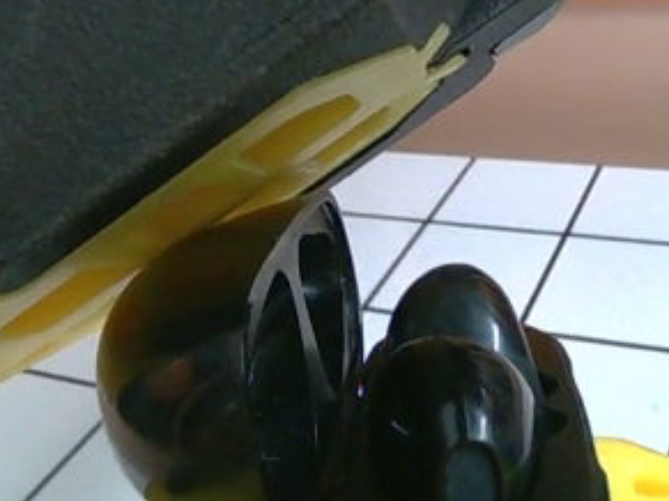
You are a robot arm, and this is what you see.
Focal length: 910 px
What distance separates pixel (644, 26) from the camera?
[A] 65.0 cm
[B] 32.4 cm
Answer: A
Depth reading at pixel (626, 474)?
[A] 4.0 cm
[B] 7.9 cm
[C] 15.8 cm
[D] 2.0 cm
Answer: B
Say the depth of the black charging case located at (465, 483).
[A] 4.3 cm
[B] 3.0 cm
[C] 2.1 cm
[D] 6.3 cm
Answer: D
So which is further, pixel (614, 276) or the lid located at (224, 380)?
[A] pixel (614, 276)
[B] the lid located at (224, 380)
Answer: A
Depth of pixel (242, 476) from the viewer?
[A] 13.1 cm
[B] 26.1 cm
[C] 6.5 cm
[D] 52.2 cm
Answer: C
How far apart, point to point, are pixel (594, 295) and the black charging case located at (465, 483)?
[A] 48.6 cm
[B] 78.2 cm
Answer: A
